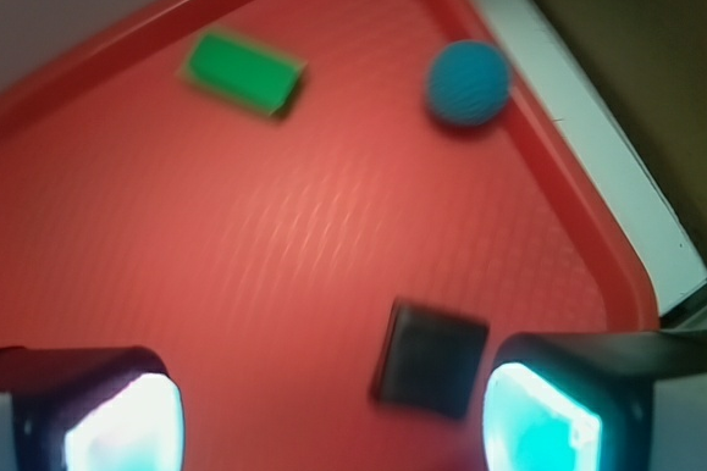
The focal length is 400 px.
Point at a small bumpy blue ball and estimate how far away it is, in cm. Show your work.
Position in the image: (468, 82)
Edge pixels: (468, 42), (468, 126)
Apparent span = 126 - 42 = 84 px
True span ≈ 4.3 cm
Distance from the camera = focal length · true span / apparent span = 400 · 4.3 / 84 = 20.5 cm
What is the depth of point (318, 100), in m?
0.224
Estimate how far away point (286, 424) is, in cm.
20.1
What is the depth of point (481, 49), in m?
0.201
